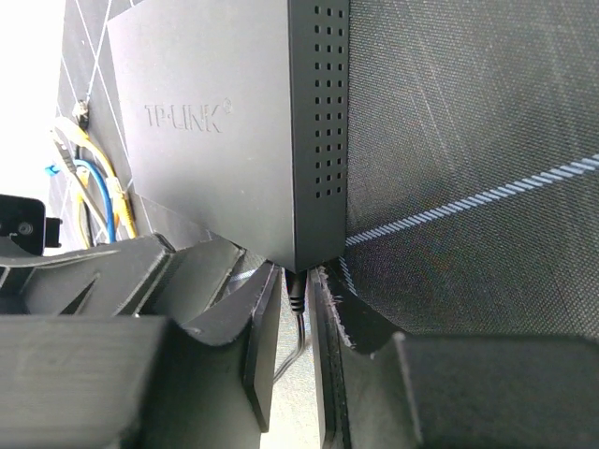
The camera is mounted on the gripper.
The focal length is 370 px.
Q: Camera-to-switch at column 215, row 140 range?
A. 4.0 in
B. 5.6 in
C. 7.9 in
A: B. 5.6 in
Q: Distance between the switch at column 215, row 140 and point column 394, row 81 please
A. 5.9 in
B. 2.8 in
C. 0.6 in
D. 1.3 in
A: B. 2.8 in
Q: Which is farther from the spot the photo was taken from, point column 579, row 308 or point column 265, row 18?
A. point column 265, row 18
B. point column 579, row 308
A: A. point column 265, row 18
